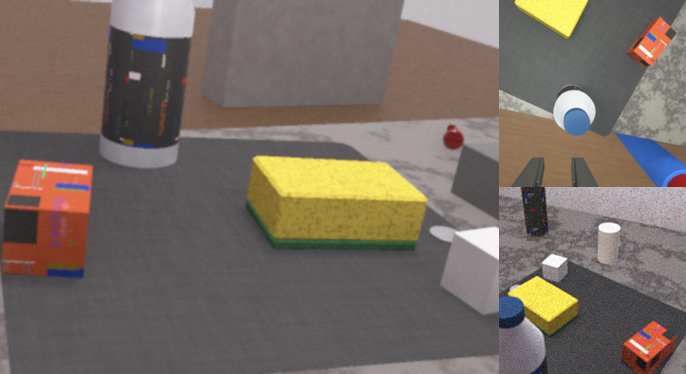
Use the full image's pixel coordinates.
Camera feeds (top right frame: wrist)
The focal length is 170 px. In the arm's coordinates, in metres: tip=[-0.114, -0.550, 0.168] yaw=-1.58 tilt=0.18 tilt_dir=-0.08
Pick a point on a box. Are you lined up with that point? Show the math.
Box: at (651, 42)
Where the gripper would land: (561, 119)
Offset right in the picture ~ 0.151 m
Offset up in the picture ~ 0.109 m
Picture right, in the arm's axes = (cos(yaw), sin(yaw)) = (cos(-1.58), sin(-1.58)) = (-0.009, -1.000)
Picture up, in the arm's axes = (-sin(yaw), cos(yaw)) = (1.000, -0.009)
Move = offset right * picture right + offset up * picture up = 0.151 * (-0.009, -1.000) + 0.109 * (1.000, -0.009) = (0.108, -0.152) m
Target = tip + move = (-0.114, -0.550) + (0.108, -0.152) = (-0.006, -0.702) m
Length of the move = sqrt(0.108**2 + (-0.152)**2) = 0.186 m
Lined up (within 0.02 m)? 0.186 >= 0.02, so no
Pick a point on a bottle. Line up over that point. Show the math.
Bottle: at (574, 116)
Where the gripper would land: (561, 119)
Offset right in the picture ~ 0.015 m
Offset up in the picture ~ 0.012 m
Picture right, in the arm's axes = (cos(yaw), sin(yaw)) = (cos(-1.58), sin(-1.58)) = (-0.009, -1.000)
Picture up, in the arm's axes = (-sin(yaw), cos(yaw)) = (1.000, -0.009)
Move = offset right * picture right + offset up * picture up = 0.015 * (-0.009, -1.000) + 0.012 * (1.000, -0.009) = (0.012, -0.015) m
Target = tip + move = (-0.114, -0.550) + (0.012, -0.015) = (-0.102, -0.565) m
Length of the move = sqrt(0.012**2 + (-0.015)**2) = 0.019 m
Lined up already (within 0.02 m)? 0.019 < 0.02, so yes
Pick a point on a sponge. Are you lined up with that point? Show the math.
Sponge: at (552, 7)
Where the gripper would land: (561, 119)
Offset right in the picture ~ -0.015 m
Offset up in the picture ~ 0.158 m
Picture right, in the arm's axes = (cos(yaw), sin(yaw)) = (cos(-1.58), sin(-1.58)) = (-0.009, -1.000)
Picture up, in the arm's axes = (-sin(yaw), cos(yaw)) = (1.000, -0.009)
Move = offset right * picture right + offset up * picture up = -0.015 * (-0.009, -1.000) + 0.158 * (1.000, -0.009) = (0.158, 0.014) m
Target = tip + move = (-0.114, -0.550) + (0.158, 0.014) = (0.044, -0.536) m
Length of the move = sqrt(0.158**2 + 0.014**2) = 0.159 m
Lined up (within 0.02 m)? 0.159 >= 0.02, so no
